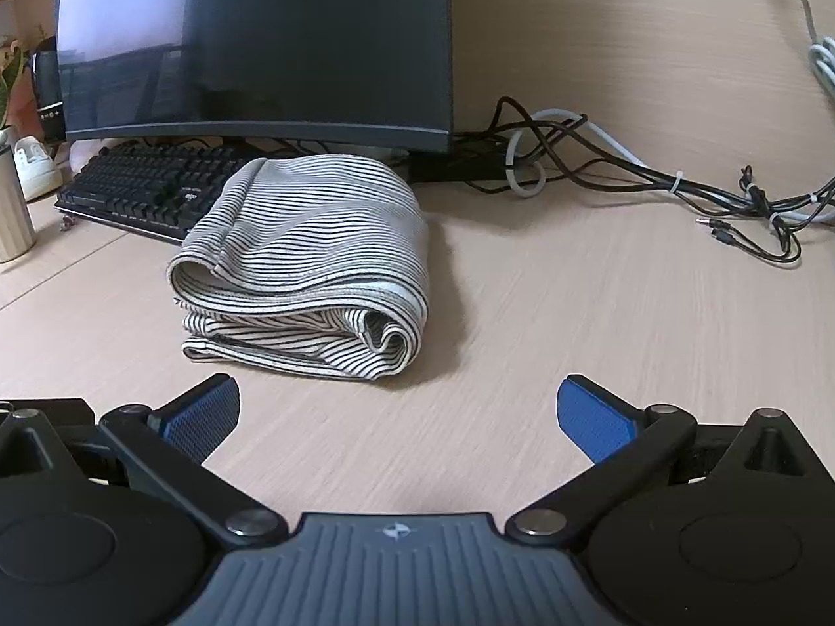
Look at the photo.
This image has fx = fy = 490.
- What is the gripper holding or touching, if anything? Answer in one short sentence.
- The gripper isn't holding or touching anything.
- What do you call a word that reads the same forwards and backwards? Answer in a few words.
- A palindrome
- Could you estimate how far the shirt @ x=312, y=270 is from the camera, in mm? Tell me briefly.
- Around 274 millimetres.
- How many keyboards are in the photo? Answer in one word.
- One
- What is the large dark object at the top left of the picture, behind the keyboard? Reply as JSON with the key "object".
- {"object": "monitor"}
